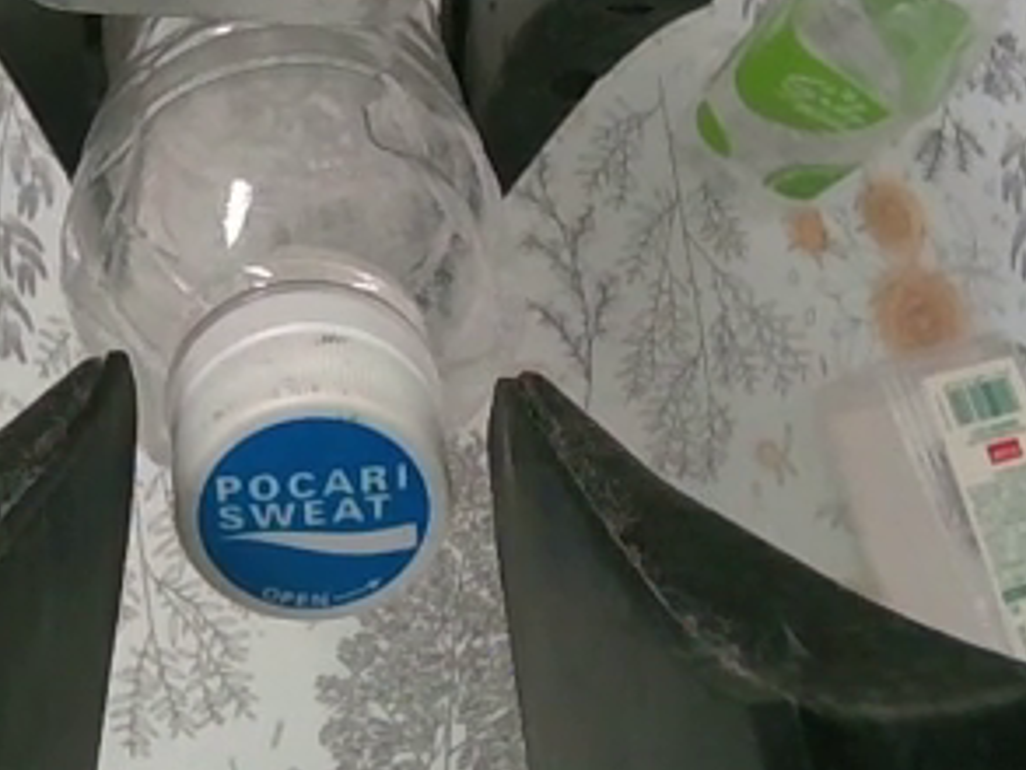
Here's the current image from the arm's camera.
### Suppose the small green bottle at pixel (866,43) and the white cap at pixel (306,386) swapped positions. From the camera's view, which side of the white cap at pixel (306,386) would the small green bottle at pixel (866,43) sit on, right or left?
left

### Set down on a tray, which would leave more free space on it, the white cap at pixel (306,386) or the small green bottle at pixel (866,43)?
the white cap

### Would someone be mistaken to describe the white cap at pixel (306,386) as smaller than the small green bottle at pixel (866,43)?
no

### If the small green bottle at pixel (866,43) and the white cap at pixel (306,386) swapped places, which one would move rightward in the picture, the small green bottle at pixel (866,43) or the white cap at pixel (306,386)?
the white cap

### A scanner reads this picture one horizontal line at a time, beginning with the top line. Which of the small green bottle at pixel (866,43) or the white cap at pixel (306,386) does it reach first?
the small green bottle

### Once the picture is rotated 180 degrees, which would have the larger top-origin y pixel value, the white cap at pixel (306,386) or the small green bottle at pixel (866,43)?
the small green bottle

